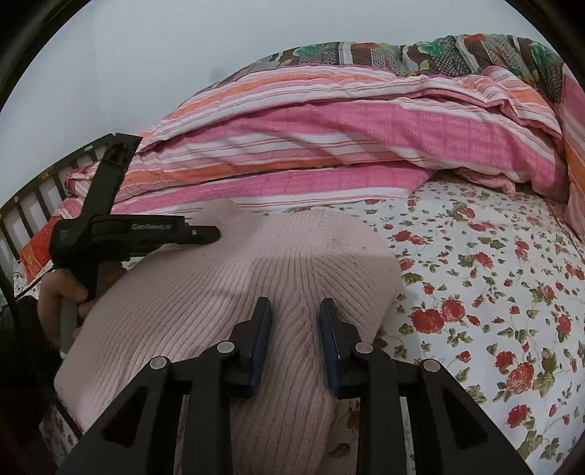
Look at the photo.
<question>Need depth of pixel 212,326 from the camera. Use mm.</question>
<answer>Roughly 110mm</answer>
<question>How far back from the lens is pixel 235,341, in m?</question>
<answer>Roughly 0.08m</answer>
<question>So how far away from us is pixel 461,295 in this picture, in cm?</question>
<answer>Roughly 13cm</answer>
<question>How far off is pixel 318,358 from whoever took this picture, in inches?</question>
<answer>Roughly 3in</answer>
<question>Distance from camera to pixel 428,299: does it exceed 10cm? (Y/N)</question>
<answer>Y</answer>
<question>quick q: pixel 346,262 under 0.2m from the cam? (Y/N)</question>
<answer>Y</answer>
